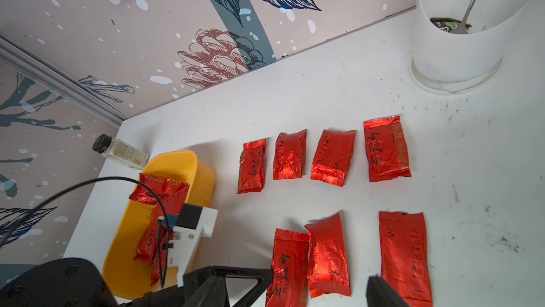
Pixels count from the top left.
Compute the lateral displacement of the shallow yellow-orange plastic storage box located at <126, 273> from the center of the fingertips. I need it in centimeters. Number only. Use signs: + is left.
29.9
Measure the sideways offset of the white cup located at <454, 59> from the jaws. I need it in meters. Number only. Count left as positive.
-0.208
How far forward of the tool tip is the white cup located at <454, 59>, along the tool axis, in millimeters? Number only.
239
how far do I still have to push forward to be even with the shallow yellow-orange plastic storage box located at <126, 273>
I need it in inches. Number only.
7.3
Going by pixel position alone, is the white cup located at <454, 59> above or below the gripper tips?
above
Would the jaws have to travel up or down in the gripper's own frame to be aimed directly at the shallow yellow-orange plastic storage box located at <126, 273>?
down
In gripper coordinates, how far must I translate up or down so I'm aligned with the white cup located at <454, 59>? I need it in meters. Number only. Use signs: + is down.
-0.089
